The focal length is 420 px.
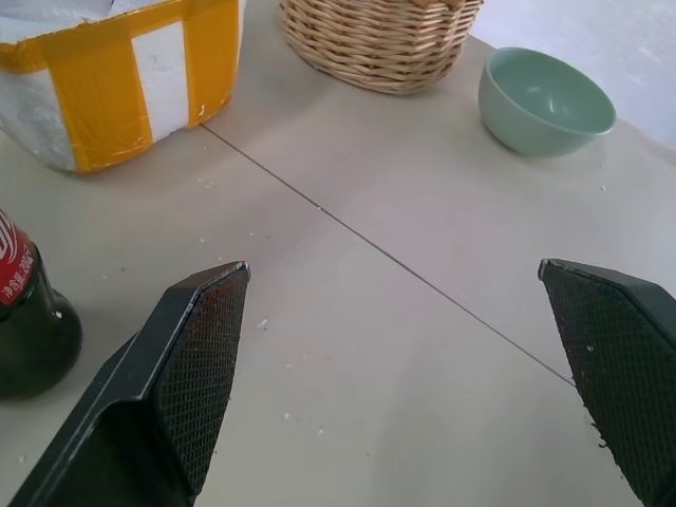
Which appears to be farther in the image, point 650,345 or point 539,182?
point 539,182

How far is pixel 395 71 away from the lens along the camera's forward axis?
0.41m

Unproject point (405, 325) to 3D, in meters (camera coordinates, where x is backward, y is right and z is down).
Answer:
(-0.282, 0.049, 0.050)

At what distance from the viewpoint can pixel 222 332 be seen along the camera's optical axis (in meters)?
0.08

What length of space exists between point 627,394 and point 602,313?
0.01 metres

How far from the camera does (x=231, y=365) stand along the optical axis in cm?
8.6

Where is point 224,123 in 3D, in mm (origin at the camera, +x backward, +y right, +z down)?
(-351, -92, -110)

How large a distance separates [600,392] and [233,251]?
237 millimetres

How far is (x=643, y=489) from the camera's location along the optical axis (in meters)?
0.07

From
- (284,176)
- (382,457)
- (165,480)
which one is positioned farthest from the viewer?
(284,176)

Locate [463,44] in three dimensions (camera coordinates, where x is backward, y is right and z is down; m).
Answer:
(-0.431, 0.136, -0.217)

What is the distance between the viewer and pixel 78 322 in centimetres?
22.3

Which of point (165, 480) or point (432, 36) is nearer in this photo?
point (165, 480)

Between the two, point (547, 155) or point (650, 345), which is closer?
point (650, 345)

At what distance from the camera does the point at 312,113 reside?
0.39m

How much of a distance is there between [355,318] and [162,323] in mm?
213

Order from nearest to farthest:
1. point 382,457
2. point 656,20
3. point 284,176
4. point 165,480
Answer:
point 165,480
point 382,457
point 284,176
point 656,20

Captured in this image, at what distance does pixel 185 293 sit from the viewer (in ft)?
0.25

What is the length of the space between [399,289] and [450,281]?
0.04 metres

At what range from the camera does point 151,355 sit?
0.06 m

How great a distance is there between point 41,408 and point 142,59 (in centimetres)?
20.6

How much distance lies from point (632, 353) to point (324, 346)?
0.656 feet

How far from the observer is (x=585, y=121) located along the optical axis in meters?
0.43
